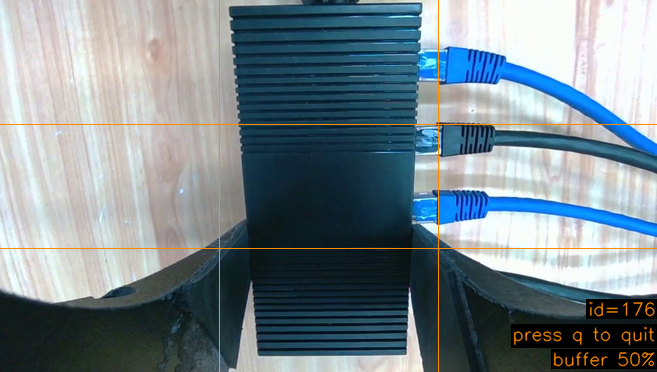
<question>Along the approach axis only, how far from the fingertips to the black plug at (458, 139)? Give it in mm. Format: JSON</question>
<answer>{"answer_mm": 19}</answer>
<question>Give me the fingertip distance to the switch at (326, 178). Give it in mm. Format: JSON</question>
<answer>{"answer_mm": 32}</answer>
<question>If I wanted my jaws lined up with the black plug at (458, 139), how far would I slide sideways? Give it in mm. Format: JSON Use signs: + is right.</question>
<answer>{"right_mm": 51}</answer>
